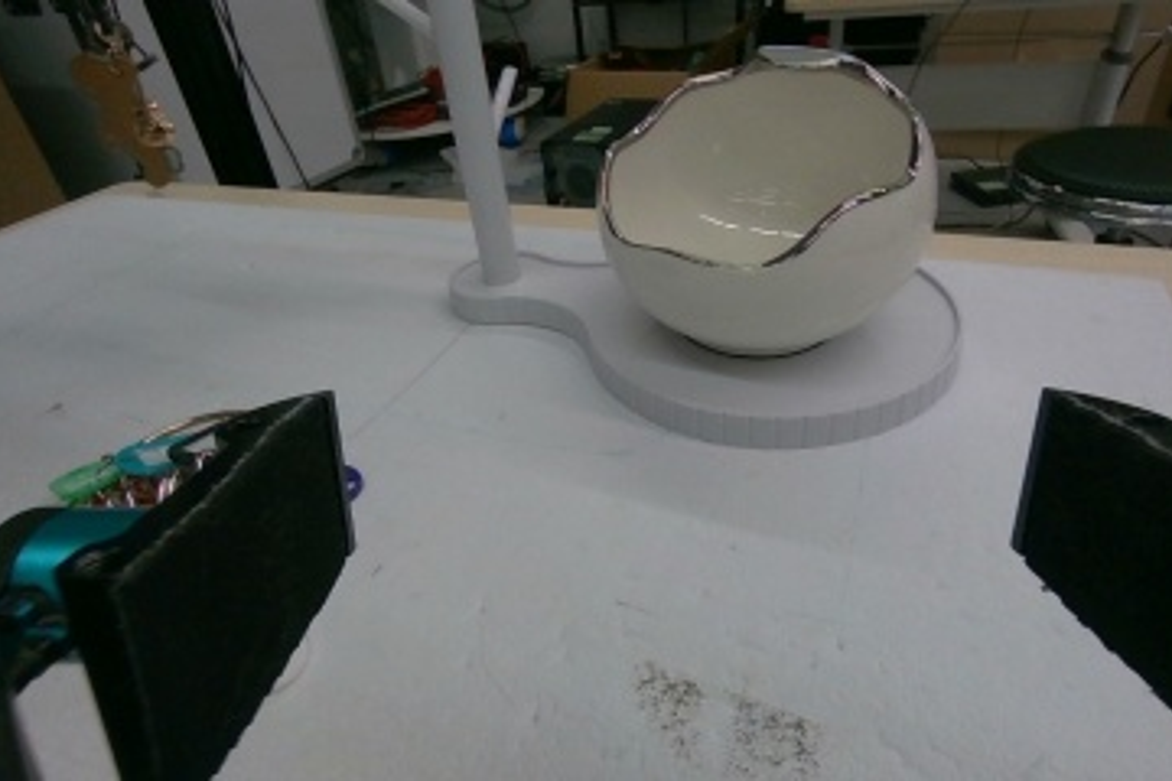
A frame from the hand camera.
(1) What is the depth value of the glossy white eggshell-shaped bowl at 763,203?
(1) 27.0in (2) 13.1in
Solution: (2)
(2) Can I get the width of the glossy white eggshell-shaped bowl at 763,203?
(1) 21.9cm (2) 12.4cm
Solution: (2)
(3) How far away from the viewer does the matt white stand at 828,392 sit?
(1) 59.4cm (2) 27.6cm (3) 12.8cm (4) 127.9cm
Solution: (2)
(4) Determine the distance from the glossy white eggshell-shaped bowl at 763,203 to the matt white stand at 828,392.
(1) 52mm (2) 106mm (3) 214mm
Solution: (2)
